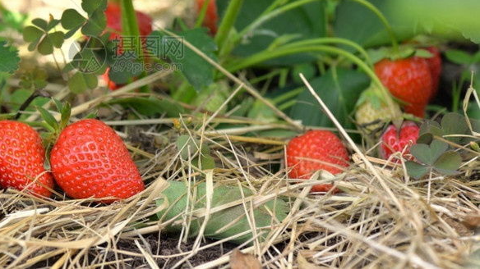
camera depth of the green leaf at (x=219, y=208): 38.9 cm.
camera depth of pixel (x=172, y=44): 45.2 cm.
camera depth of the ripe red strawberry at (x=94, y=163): 39.5 cm.
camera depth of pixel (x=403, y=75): 46.4 cm.
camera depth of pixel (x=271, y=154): 44.5 cm.
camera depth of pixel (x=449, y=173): 38.3 cm.
